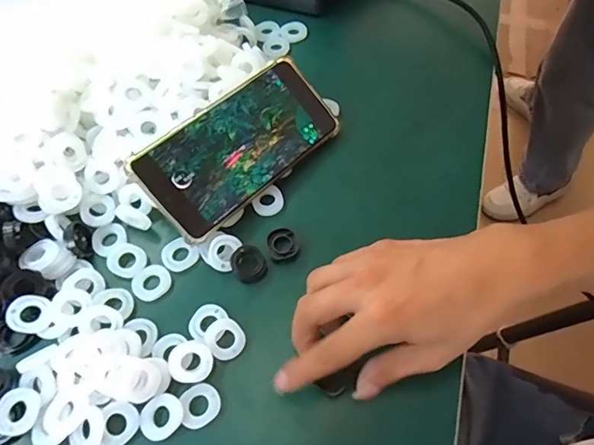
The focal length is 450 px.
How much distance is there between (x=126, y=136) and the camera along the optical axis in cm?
37.5

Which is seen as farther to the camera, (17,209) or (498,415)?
(498,415)

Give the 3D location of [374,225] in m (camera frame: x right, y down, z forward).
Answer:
(0.062, 0.002, 0.359)

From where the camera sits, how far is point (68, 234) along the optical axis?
1.147 feet

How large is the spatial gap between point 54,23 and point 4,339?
0.26m

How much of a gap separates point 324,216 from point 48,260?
206 mm

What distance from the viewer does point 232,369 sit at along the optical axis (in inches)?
12.14

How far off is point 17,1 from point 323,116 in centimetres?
28.7

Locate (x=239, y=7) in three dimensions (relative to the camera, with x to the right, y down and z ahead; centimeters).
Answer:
(-5.5, -20.6, 43.9)

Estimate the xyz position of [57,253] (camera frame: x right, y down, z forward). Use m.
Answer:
(-0.174, 0.023, 0.343)

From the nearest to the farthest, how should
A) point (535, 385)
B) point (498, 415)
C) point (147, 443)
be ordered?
point (147, 443) < point (498, 415) < point (535, 385)

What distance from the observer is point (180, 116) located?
377 millimetres

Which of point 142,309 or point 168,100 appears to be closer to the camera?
point 142,309

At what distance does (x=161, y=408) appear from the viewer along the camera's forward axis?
11.58 inches

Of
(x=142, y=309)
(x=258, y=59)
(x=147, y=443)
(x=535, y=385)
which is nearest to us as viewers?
(x=147, y=443)

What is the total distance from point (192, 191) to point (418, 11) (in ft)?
1.04

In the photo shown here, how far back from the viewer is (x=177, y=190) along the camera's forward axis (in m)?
0.34

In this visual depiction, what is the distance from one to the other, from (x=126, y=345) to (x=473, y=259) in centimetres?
22.7

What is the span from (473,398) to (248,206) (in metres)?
0.34

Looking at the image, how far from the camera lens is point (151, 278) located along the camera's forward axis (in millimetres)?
343

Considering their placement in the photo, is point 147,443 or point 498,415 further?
point 498,415

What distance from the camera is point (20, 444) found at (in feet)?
0.97

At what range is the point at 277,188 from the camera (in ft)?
1.23
